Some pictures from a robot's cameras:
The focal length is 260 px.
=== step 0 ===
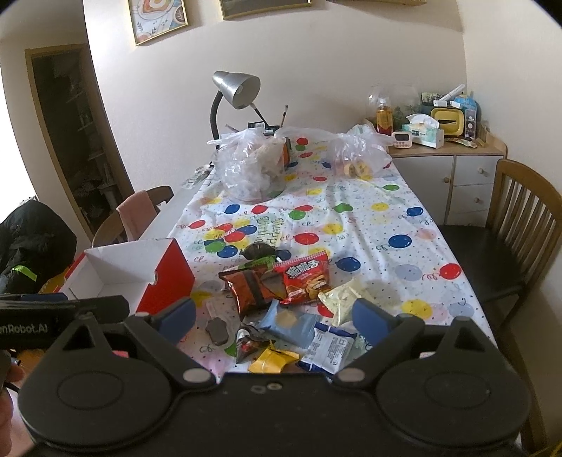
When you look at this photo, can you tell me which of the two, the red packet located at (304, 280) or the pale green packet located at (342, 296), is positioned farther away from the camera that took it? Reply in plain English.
Between the red packet located at (304, 280) and the pale green packet located at (342, 296), the greater distance from the camera belongs to the red packet.

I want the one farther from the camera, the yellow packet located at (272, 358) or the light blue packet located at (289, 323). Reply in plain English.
Of the pair the yellow packet located at (272, 358) and the light blue packet located at (289, 323), the one farther out is the light blue packet.

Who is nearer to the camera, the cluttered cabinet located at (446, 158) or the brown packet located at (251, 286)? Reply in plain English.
Depth-wise, of the cluttered cabinet located at (446, 158) and the brown packet located at (251, 286), the nearer is the brown packet.

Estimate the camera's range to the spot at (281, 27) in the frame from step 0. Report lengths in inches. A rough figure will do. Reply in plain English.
Relative to the camera, the spot at (281, 27) in the frame from step 0 sits at a depth of 33 inches.

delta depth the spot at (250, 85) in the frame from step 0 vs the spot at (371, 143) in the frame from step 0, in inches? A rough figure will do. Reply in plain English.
The depth gap between the spot at (371, 143) in the frame from step 0 and the farther spot at (250, 85) in the frame from step 0 is 5 inches.

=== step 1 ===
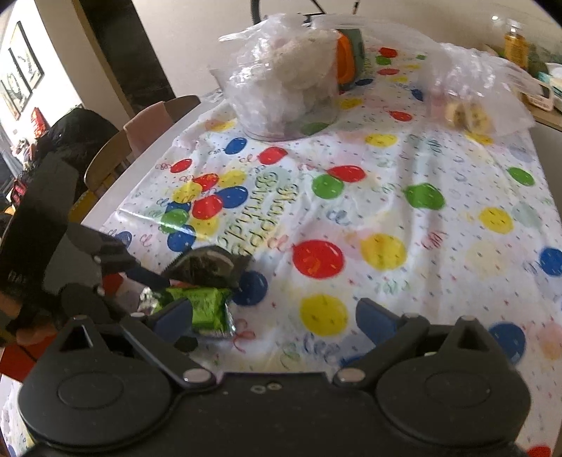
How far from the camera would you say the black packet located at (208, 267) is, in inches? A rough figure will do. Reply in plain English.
The distance from the camera to the black packet located at (208, 267) is 9 inches.

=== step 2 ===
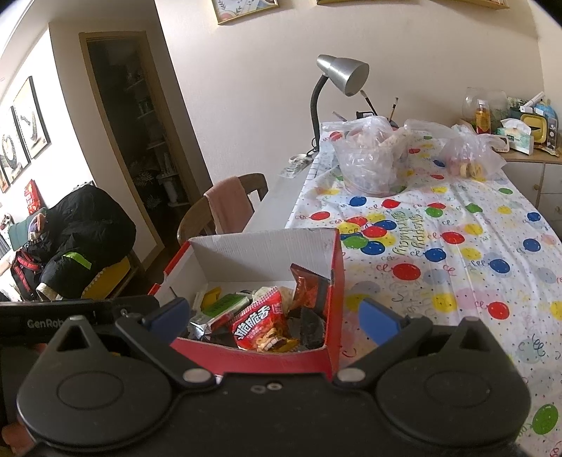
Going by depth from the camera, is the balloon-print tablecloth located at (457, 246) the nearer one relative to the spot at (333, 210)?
yes

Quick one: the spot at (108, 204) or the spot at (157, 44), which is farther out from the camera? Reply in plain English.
Comparing the spot at (157, 44) with the spot at (108, 204), the object at greater depth is the spot at (157, 44).

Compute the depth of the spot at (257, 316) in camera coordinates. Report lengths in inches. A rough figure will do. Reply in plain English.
The spot at (257, 316) is at a depth of 14 inches.

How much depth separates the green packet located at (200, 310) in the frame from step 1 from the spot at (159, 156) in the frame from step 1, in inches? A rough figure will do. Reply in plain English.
Behind the green packet located at (200, 310) in the frame from step 1, at a greater camera distance, sits the spot at (159, 156) in the frame from step 1, by 11 inches.

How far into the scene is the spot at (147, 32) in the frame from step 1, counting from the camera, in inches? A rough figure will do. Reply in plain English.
The spot at (147, 32) in the frame from step 1 appears at a camera distance of 31 inches.

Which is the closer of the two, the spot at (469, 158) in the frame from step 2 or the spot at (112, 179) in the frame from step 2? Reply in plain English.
Weighing the spot at (469, 158) in the frame from step 2 against the spot at (112, 179) in the frame from step 2 for camera distance, the nearer is the spot at (469, 158) in the frame from step 2.

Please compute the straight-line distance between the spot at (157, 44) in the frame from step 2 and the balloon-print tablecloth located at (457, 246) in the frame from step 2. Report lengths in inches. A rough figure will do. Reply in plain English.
The estimated distance from the balloon-print tablecloth located at (457, 246) in the frame from step 2 to the spot at (157, 44) in the frame from step 2 is 114 inches.

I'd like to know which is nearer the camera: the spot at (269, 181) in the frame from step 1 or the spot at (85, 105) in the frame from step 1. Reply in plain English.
Comparing how far the spot at (269, 181) in the frame from step 1 and the spot at (85, 105) in the frame from step 1 are from the camera, the nearer is the spot at (269, 181) in the frame from step 1.

